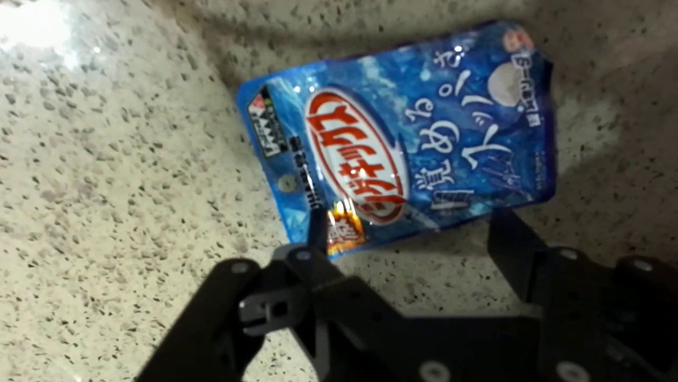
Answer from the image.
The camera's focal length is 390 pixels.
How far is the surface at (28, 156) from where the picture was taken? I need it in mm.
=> approximately 158 millimetres
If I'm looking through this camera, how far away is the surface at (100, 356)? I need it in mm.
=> approximately 198 millimetres
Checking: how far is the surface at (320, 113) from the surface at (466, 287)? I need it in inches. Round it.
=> approximately 4 inches
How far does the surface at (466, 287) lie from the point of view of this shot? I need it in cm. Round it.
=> approximately 19 centimetres
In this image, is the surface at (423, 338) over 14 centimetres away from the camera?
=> no
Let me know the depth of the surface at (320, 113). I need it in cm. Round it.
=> approximately 15 centimetres
